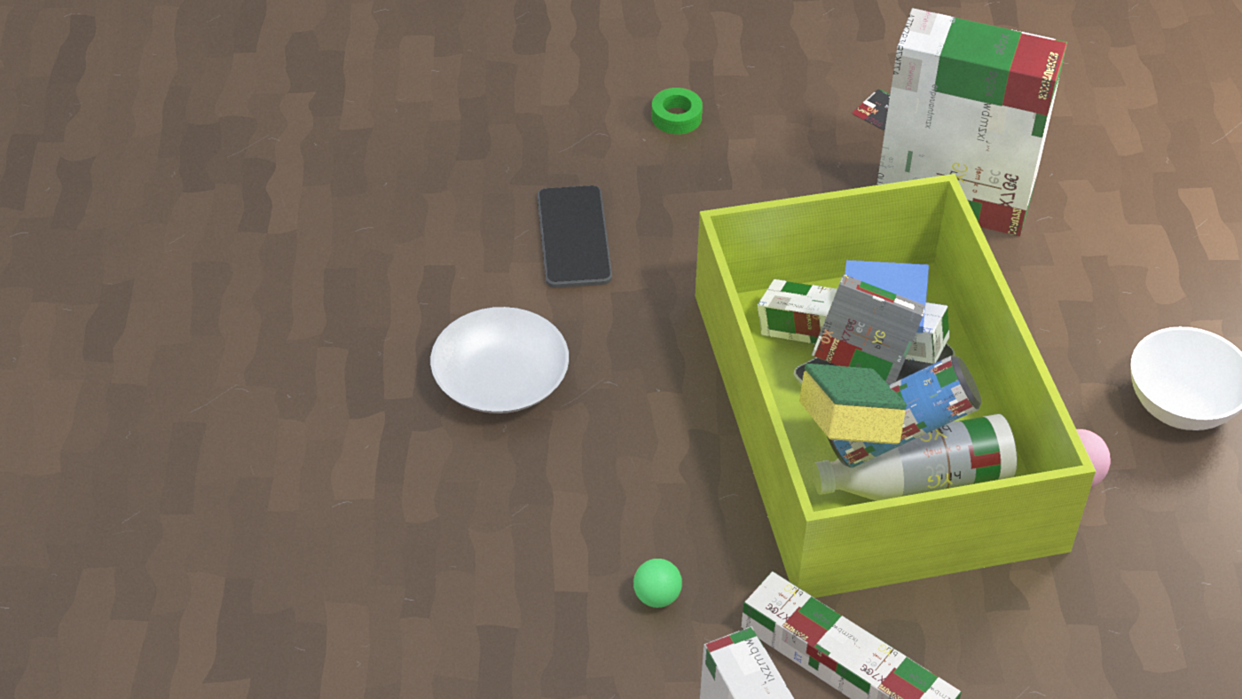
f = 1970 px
**From where this photo was taken, how far away is the bottle @ (929, 462) in feet? Round it. Write numbers in words.**
six feet

**distance from camera to the ball @ (657, 583) in feet? Round it. Write numbers in words.**
six feet

**How far back from the lens is the bowl @ (1188, 378) in feet? Round it. Write numbers in words.**
six feet

